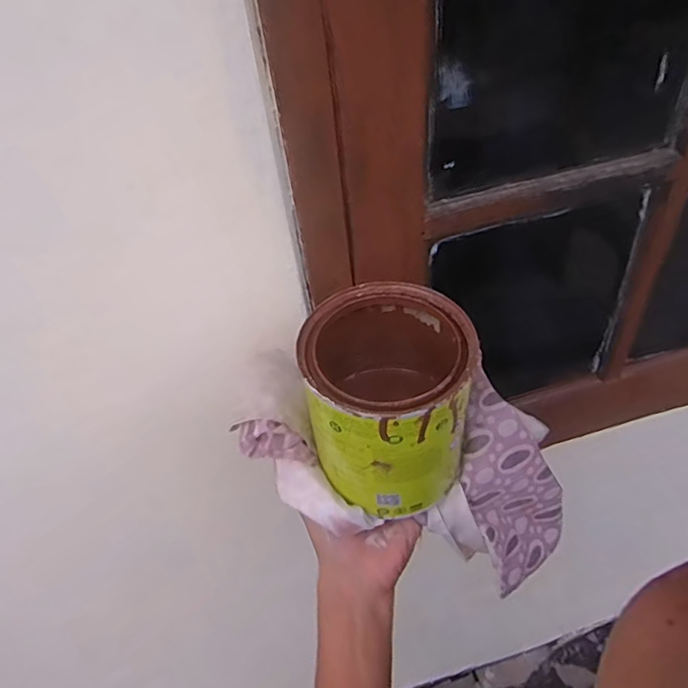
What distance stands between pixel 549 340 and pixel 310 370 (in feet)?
5.86

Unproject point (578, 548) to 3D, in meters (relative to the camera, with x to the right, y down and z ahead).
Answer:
(0.549, 0.478, 1.271)

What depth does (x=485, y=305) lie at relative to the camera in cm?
201.3

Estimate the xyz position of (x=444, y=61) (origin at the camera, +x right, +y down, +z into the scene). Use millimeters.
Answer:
(69, -194, 374)

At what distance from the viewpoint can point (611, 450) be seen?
119.1cm

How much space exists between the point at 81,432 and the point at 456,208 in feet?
3.40

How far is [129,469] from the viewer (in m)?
1.27

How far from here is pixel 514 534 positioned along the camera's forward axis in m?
0.41

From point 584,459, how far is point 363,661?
1.01m

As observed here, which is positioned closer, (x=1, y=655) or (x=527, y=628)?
(x=1, y=655)

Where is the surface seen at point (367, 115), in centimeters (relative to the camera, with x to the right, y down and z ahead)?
(1.6, -15.6, 37.1)

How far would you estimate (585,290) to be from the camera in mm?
1779

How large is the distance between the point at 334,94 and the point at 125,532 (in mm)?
1194

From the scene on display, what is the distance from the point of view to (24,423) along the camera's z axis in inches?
43.42

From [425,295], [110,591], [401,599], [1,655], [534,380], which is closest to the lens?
[425,295]

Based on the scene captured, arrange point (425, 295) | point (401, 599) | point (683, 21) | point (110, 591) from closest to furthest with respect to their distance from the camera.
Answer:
1. point (425, 295)
2. point (683, 21)
3. point (110, 591)
4. point (401, 599)

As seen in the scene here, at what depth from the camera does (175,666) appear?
1.28m

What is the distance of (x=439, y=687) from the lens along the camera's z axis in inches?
51.12

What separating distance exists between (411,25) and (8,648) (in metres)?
1.31

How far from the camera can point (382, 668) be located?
1.234 ft

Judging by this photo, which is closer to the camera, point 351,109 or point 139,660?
point 351,109

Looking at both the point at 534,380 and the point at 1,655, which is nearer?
the point at 1,655

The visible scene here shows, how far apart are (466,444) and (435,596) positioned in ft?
3.71
